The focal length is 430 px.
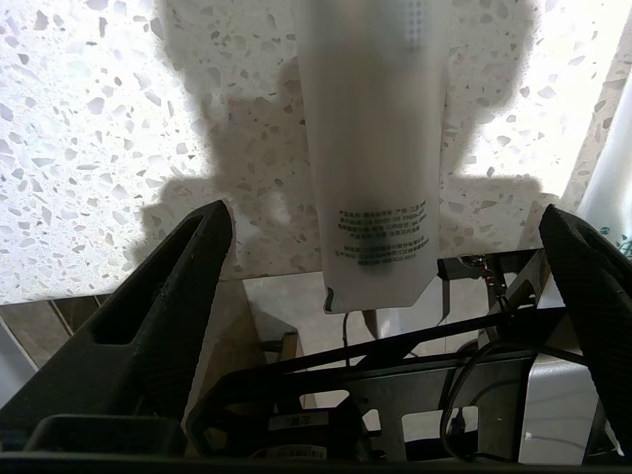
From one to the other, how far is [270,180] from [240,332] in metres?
1.154

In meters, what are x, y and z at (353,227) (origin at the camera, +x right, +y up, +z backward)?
(0.010, 0.003, -0.115)

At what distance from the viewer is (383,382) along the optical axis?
0.278 metres

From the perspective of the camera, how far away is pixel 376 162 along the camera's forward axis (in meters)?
0.107

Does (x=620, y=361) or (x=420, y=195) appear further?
(x=420, y=195)

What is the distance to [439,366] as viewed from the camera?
27.3cm

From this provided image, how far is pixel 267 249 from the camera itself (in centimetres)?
14.0

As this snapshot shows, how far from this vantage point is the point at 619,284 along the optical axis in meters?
0.093

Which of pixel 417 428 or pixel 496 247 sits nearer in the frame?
pixel 496 247

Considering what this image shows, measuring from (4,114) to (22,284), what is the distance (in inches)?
2.34

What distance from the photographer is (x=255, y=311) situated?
1340 millimetres

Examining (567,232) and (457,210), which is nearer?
(567,232)

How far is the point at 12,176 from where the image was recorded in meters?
0.130

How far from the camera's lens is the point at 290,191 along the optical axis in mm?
129

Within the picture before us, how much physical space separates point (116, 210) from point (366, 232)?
0.077 metres

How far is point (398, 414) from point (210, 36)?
0.885 ft

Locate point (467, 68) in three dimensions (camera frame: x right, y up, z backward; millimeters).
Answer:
(39, 44, -108)
